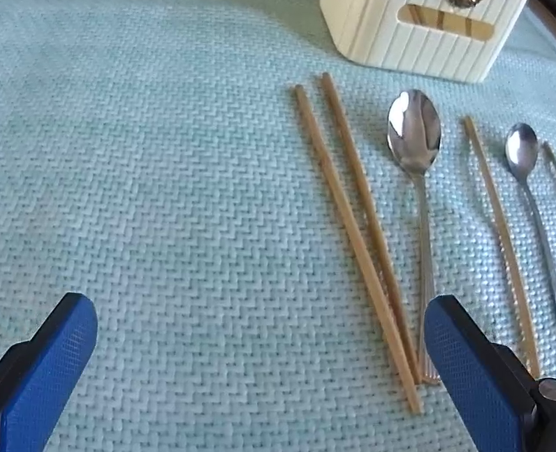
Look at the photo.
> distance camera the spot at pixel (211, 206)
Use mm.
Approximately 235 mm.
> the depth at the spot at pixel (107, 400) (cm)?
Approximately 16.5 cm.
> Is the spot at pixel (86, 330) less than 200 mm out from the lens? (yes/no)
Yes.
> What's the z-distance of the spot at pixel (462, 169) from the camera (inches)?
Approximately 11.6 in.
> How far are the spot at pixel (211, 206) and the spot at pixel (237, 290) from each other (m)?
Approximately 0.052 m.
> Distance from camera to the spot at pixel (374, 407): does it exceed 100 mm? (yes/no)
Yes.
